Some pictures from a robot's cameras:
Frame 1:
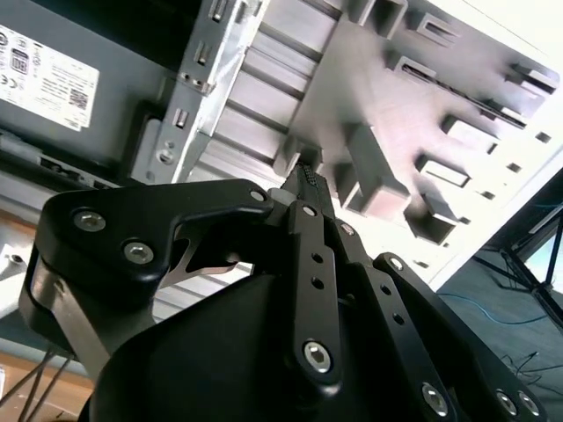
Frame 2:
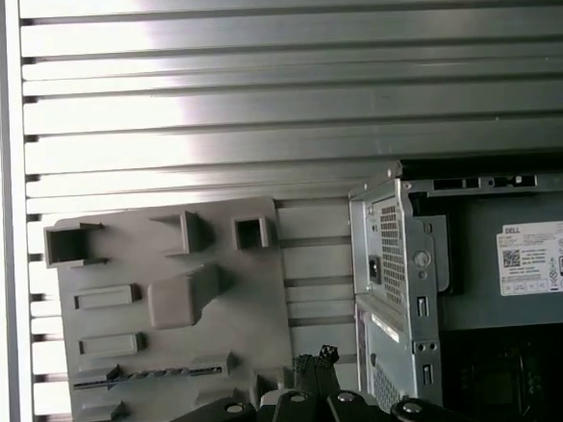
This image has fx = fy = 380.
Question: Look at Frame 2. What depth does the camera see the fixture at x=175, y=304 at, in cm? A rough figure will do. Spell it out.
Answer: Twenty-three centimetres

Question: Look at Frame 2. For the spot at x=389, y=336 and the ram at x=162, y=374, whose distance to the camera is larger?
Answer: The ram at x=162, y=374

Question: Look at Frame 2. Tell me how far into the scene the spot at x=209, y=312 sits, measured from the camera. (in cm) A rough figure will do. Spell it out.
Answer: Thirty-seven centimetres

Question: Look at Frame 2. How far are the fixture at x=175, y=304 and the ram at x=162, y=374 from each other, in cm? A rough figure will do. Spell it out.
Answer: Sixteen centimetres

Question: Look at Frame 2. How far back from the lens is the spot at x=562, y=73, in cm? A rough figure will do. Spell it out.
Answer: Thirty-nine centimetres

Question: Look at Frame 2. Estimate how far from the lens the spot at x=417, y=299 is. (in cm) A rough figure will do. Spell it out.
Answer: Twenty-one centimetres

